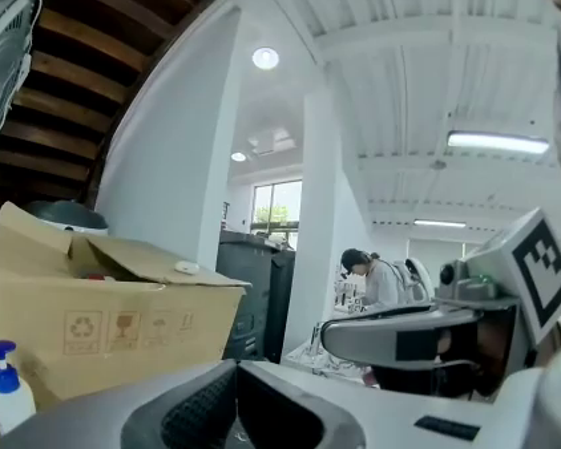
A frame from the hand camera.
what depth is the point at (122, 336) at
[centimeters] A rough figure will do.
About 20 cm.

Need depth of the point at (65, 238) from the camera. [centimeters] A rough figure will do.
The camera is 44 cm from the point at (65, 238).

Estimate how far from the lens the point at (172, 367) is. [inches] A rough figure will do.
11 in, roughly.

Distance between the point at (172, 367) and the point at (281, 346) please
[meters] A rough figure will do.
I'd say 1.38 m.

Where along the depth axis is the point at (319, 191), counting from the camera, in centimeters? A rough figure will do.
It's 143 cm away.

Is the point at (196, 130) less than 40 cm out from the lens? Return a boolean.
False

